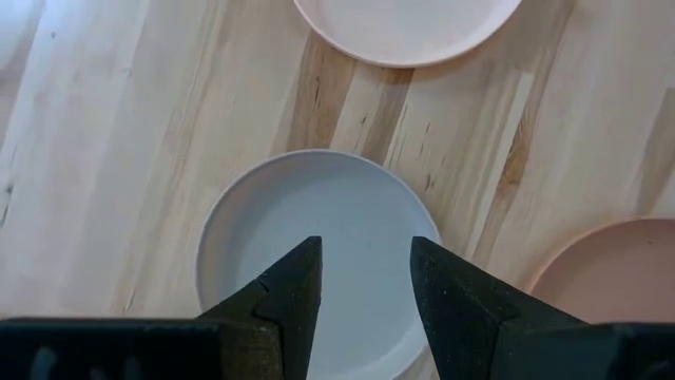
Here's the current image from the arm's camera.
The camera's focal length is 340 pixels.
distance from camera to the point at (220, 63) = 28 centimeters
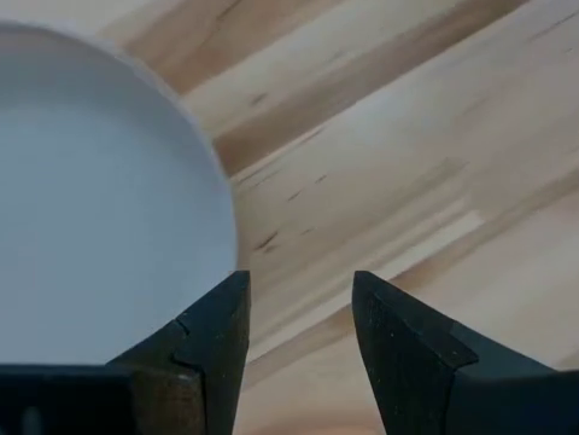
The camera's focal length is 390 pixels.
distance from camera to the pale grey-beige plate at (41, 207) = 18 centimeters
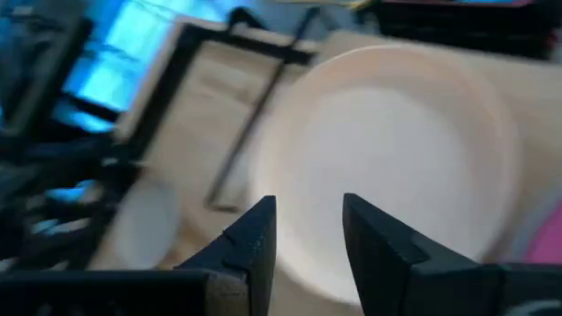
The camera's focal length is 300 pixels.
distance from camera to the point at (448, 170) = 20 centimeters
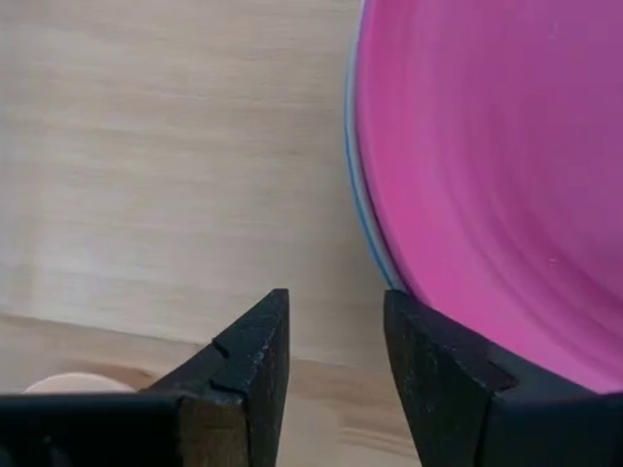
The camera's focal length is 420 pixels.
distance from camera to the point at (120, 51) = 17 centimeters
